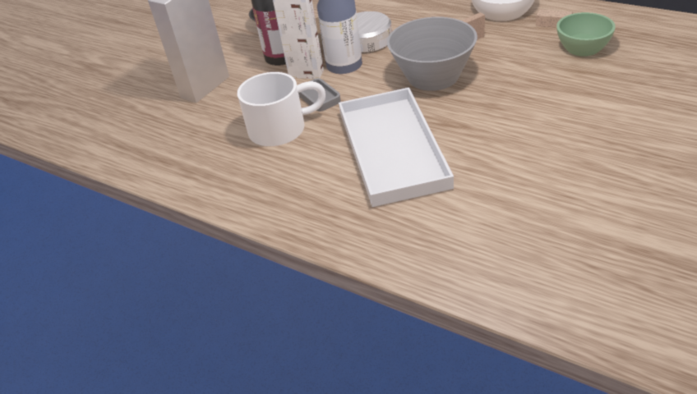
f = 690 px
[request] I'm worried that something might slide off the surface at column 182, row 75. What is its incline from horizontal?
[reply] approx. 89°
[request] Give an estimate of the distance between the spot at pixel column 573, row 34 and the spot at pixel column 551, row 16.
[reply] approx. 5.3 centimeters
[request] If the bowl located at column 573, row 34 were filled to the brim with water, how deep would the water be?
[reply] approx. 2.9 centimeters
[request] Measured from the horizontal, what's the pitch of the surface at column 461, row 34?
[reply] approx. 68°
